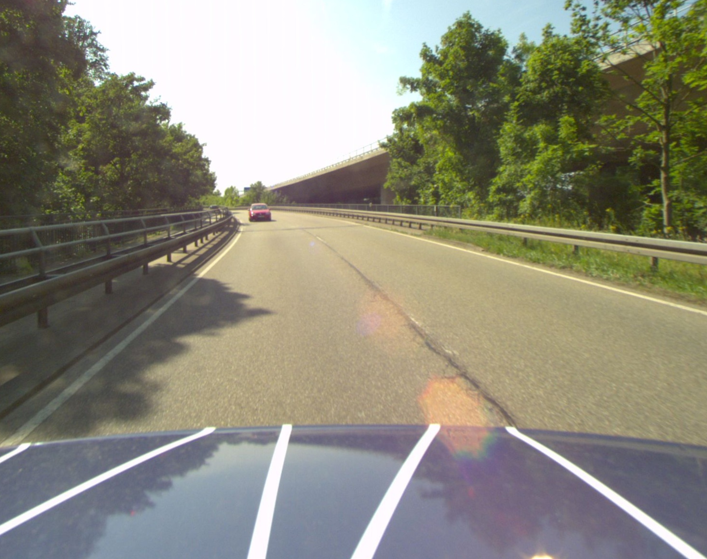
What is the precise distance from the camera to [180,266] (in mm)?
10626

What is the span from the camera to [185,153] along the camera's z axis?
32.3 meters

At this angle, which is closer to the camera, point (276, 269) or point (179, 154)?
point (276, 269)

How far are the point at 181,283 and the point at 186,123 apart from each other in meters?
72.2

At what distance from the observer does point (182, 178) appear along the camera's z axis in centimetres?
2878

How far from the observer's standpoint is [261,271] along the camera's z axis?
10521 mm

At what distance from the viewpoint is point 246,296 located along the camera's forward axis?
25.3 feet

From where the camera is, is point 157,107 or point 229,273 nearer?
point 229,273

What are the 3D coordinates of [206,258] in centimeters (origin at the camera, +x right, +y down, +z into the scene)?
(-445, -56, 1214)

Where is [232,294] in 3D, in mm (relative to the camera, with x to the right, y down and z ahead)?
(-2373, 283, 7966)

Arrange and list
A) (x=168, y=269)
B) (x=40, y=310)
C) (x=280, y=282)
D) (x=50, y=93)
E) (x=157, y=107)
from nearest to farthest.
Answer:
(x=40, y=310) < (x=280, y=282) < (x=168, y=269) < (x=50, y=93) < (x=157, y=107)

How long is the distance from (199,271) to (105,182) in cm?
2194

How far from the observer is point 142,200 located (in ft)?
91.6

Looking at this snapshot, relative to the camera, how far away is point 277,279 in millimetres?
9242

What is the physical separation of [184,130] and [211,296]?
2659 inches

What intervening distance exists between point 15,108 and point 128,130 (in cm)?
1130

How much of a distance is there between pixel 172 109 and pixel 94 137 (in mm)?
7071

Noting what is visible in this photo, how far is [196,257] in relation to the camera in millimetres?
12414

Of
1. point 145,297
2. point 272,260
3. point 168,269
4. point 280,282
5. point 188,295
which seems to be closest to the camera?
point 145,297

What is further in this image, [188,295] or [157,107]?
[157,107]

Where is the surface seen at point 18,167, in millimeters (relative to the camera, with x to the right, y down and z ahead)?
(-12523, -3944, 13862)

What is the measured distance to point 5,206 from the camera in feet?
46.2

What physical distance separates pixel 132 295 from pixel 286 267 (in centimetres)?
438
